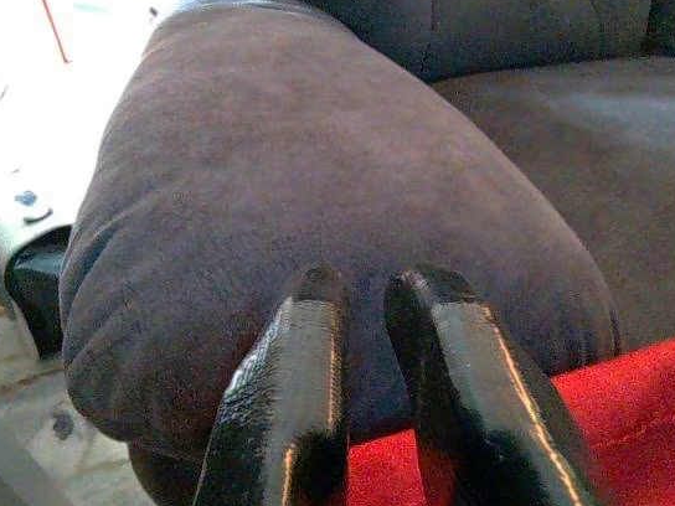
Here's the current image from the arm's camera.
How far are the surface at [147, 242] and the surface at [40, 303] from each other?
roughly 786 millimeters
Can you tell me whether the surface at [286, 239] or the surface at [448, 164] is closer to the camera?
the surface at [286, 239]
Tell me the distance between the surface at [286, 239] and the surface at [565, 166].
roughly 353 millimeters
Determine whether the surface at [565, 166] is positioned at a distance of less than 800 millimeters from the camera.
yep
